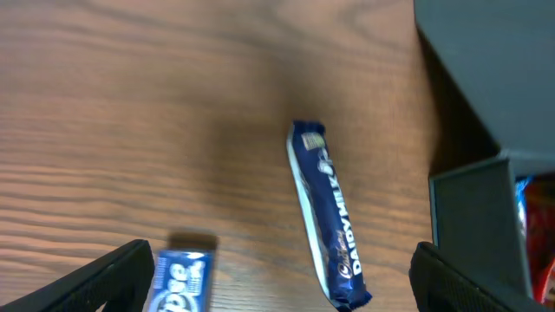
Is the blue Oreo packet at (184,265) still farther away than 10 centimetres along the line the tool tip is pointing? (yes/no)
No.
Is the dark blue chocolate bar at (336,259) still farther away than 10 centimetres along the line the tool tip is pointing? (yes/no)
No.
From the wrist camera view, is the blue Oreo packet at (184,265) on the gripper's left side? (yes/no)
Yes.
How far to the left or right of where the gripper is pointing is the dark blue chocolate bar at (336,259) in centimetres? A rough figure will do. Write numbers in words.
Four centimetres right.
